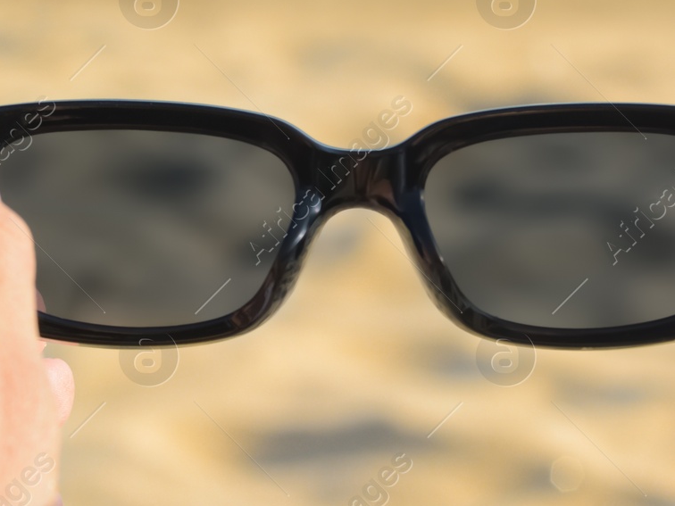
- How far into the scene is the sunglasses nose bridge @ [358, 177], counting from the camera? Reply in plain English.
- Roughly 25.6 centimetres.
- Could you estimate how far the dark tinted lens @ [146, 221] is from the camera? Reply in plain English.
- The dark tinted lens @ [146, 221] sits about 26.7 centimetres away.
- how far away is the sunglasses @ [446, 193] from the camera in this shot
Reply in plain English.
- 26.3 centimetres from the camera.
